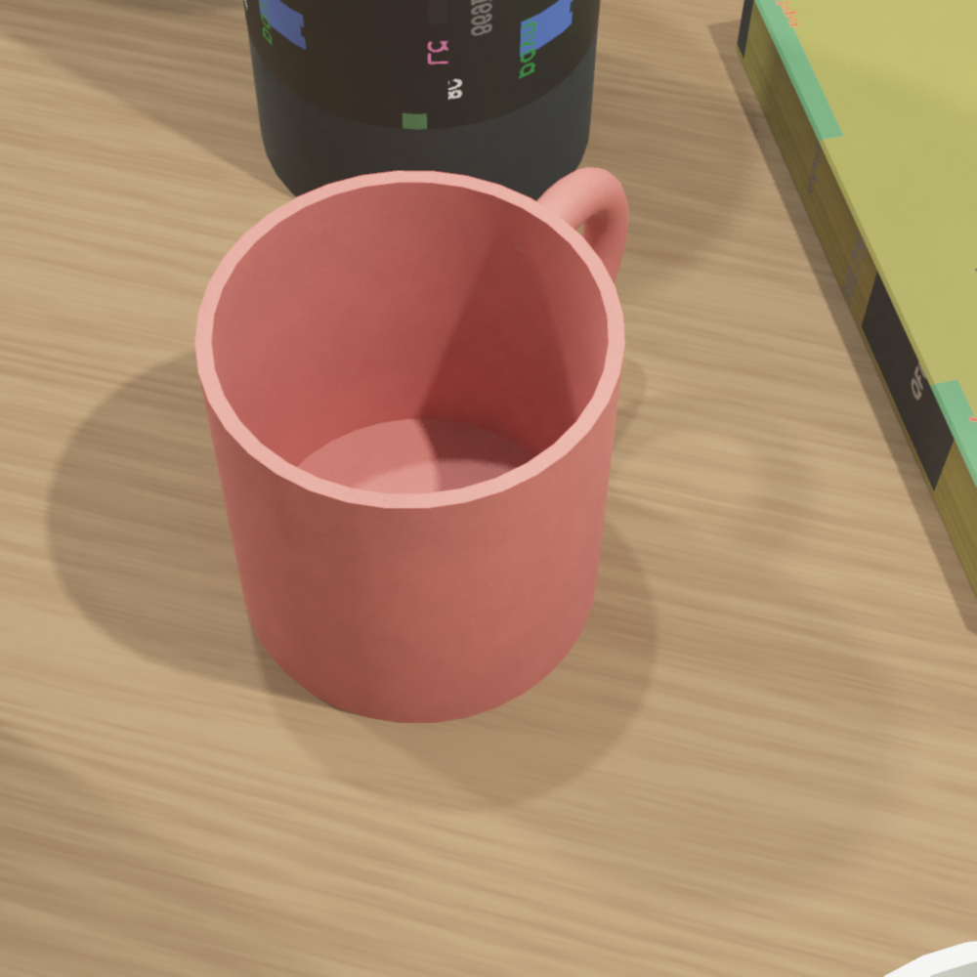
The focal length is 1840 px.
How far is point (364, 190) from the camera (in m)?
0.363
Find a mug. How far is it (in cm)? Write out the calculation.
Position in the image: (418, 396)
Endpoints: (412, 171), (412, 722)
Size in pixels = 722 − 171 = 551 px
Real size ≈ 11.5 cm
Depth = focal length × real size ÷ size in pixels = 1840 × 11.5 ÷ 551 = 38.4 cm
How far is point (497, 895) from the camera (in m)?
0.370
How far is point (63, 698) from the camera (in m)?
0.394
